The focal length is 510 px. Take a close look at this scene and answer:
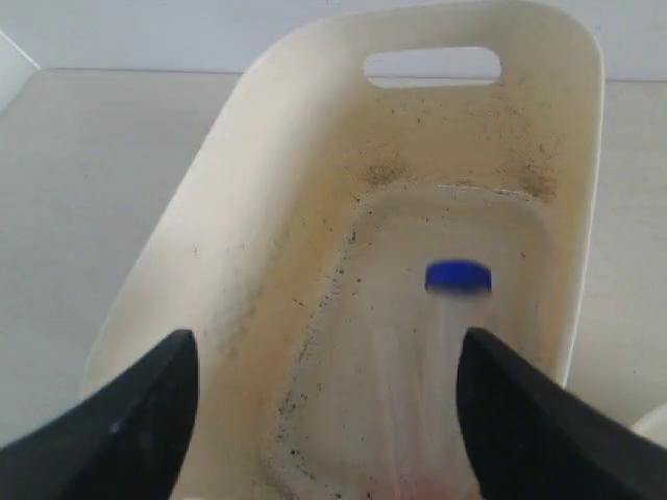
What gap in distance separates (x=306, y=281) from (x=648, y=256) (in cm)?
21.0

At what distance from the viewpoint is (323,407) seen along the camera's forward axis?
12.54 inches

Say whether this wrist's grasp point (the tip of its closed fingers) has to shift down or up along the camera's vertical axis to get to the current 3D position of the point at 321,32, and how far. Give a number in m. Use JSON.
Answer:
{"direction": "up", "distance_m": 0.142}

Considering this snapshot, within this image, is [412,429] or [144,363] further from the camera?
[412,429]

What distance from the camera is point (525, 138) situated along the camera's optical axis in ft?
1.006

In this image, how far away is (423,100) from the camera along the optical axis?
0.318 m

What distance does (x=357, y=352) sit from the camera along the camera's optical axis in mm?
328

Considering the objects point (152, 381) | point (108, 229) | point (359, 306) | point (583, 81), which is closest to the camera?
point (152, 381)

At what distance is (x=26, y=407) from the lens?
0.414 metres

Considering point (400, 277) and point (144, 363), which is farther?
point (400, 277)

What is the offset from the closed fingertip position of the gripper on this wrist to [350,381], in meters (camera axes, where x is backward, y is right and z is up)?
(-0.201, 0.012, -0.063)

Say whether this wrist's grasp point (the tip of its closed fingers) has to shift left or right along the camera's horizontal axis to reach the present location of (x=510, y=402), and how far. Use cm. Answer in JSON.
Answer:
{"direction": "right", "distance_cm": 3.2}

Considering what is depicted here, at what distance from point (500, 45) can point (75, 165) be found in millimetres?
472

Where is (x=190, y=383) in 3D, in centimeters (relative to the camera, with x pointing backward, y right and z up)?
(-10.8, -3.0, -3.2)

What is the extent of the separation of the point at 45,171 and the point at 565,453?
627 millimetres

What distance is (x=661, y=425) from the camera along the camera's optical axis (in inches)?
9.80

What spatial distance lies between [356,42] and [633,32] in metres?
0.197

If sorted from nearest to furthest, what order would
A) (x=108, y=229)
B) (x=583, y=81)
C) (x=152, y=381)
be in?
(x=152, y=381) → (x=583, y=81) → (x=108, y=229)

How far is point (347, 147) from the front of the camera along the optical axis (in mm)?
361

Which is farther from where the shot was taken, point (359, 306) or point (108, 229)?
point (108, 229)

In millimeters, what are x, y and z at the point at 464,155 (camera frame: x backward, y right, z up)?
(-344, 88, 49)

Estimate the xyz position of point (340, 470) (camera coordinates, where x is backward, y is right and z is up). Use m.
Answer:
(-0.295, 0.005, -0.137)

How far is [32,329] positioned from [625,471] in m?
0.498

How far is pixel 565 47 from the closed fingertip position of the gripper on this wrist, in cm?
19.1

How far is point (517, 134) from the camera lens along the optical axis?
309 mm

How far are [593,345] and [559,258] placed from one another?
0.170 feet

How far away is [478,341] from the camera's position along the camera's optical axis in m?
0.110
